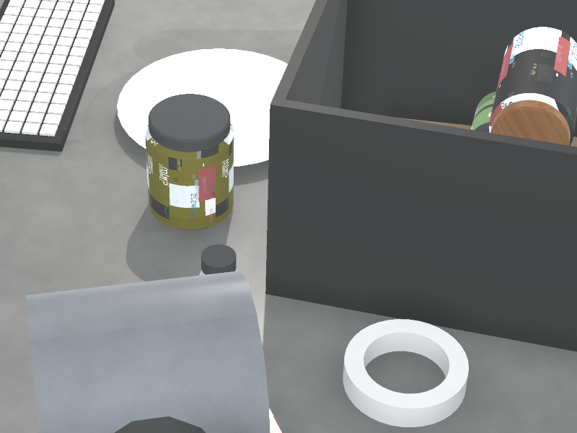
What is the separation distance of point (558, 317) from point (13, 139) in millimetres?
607

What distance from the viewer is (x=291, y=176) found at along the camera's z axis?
1272mm

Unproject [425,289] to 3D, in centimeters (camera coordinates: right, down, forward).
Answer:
(12.6, 6.6, 131.7)

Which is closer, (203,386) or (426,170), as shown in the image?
(203,386)

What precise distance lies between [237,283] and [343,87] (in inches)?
33.97

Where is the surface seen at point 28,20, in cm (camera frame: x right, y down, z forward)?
(-30.7, -23.1, 169.8)

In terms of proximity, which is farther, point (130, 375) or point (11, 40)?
point (11, 40)

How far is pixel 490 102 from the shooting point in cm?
143.8

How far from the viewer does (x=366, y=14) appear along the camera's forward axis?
1.490m

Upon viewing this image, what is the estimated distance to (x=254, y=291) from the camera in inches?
53.96

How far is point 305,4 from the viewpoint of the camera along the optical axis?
1.775m

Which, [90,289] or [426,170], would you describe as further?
[426,170]

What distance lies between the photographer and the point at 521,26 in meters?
1.455

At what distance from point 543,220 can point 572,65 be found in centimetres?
18.1

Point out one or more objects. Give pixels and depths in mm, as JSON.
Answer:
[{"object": "keyboard", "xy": [46, 67], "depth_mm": 1629}, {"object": "jar", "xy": [537, 87], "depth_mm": 1280}]

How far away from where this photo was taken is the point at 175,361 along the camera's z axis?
68.0 cm

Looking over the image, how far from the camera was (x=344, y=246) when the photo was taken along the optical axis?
1.308 metres

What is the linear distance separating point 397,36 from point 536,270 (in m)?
0.343
